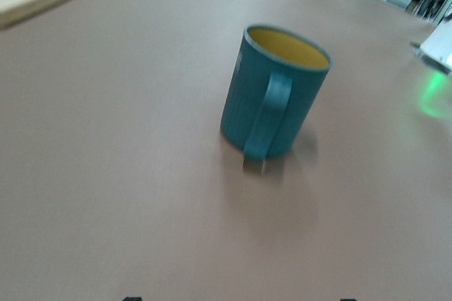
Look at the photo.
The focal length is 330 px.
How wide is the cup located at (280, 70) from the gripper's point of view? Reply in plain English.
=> About 7.1 cm, judging by the image.
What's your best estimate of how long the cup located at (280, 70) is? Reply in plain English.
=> I'd say 11.9 cm.
